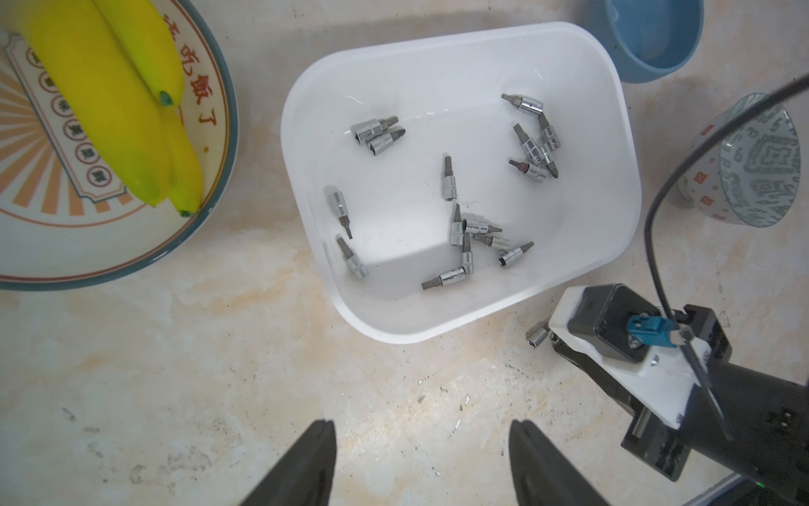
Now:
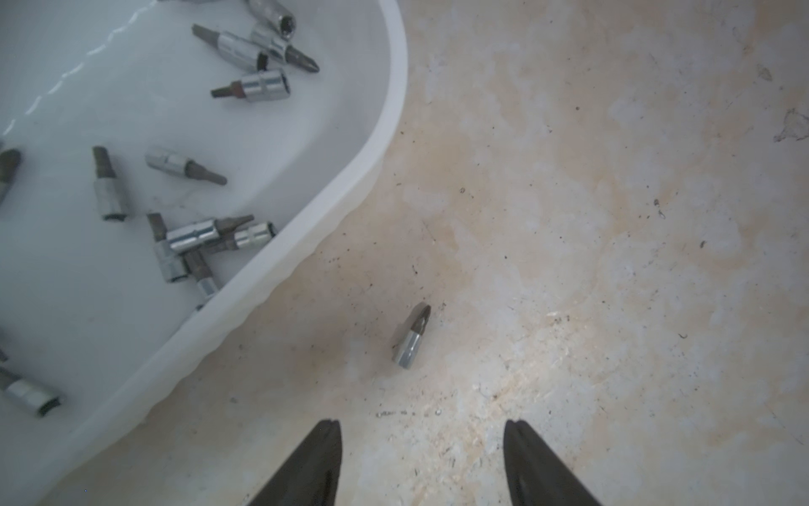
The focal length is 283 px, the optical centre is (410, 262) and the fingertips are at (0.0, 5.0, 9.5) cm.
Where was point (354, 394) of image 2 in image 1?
[500, 348]
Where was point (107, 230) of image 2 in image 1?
[428, 196]
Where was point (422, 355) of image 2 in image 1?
[538, 345]
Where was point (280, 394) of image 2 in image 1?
[467, 328]
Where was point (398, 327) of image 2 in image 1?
[536, 323]
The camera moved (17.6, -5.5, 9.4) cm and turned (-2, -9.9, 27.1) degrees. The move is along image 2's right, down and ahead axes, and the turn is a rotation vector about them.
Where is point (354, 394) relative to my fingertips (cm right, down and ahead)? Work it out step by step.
In image 1: (500, 348)
Lens distortion: small
Without the rotation = (500, 348) rotated by (2, 9.9, -27.1) degrees = (585, 278)
Disparity in x = 585 − 354 = 231 px
Pixels from centre = 585 − 410 = 175 px
Depth = (focal length × move right − pixels from centre × move ahead) ÷ disparity = (283 × 17.6 − 175 × 9.4) ÷ 231 = (4980.8 − 1645) ÷ 231 = 3335.8 ÷ 231 = 14.4 cm
Right of the camera ≈ -2.9 cm
Down from the camera ≈ 6.3 cm
Offset = (right, down, depth) − fingertips = (-2.9, 6.3, 14.4) − (0.0, 5.0, 9.5) = (-2.9, 1.3, 4.9) cm
Between the fingers? no
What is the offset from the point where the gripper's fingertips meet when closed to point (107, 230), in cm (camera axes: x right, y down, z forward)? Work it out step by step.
In image 1: (428, 196)
Lens distortion: small
Without the rotation = (428, 196) rotated by (2, 9.9, -27.1) degrees = (441, 172)
Disparity in x = 441 − 107 = 334 px
Pixels from centre = 441 − 410 = 31 px
Depth = (focal length × move right − pixels from centre × move ahead) ÷ disparity = (283 × 17.6 − 31 × 9.4) ÷ 334 = (4980.8 − 291.4) ÷ 334 = 4689.4 ÷ 334 = 14.0 cm
Right of the camera = (x − centre x) × depth ÷ focal length = (107 − 410) × 14.0 ÷ 283 = -15.0 cm
Down from the camera = (y − centre y) × depth ÷ focal length = (230 − 262) × 14.0 ÷ 283 = -1.6 cm
Offset = (right, down, depth) − fingertips = (-15.0, -1.6, 14.0) − (0.0, 5.0, 9.5) = (-15.0, -6.6, 4.5) cm
Between the fingers? no
